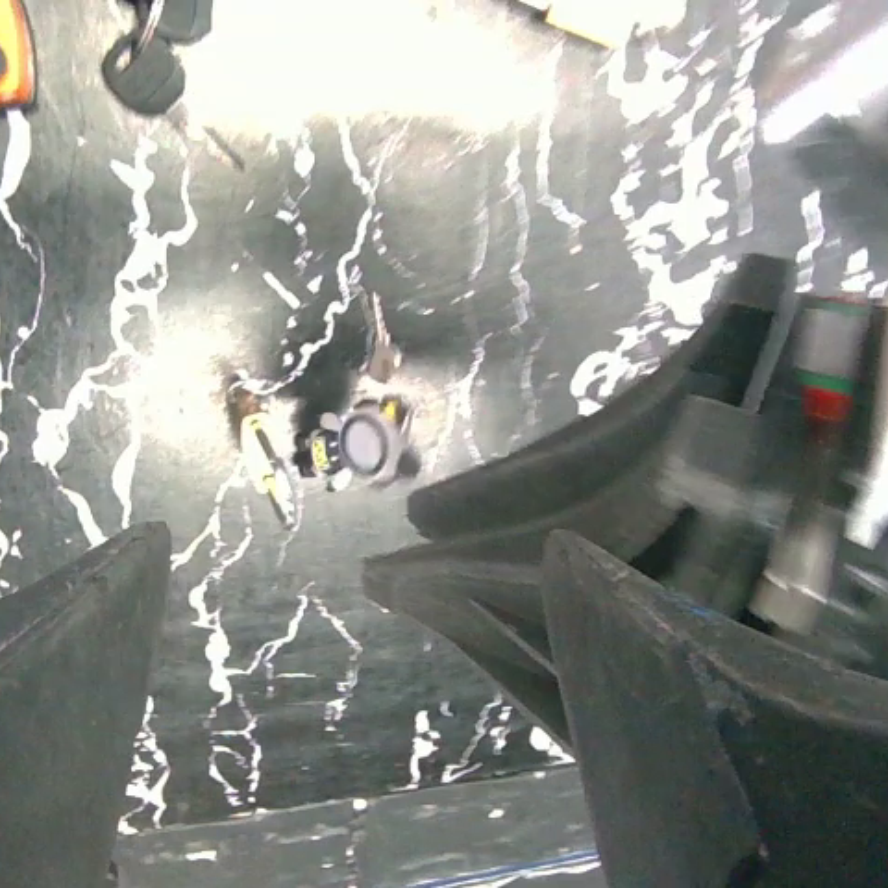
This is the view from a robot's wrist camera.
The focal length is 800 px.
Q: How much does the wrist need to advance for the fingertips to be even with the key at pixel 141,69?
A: 0.173 metres
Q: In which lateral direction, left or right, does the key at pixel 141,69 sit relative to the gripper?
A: Left
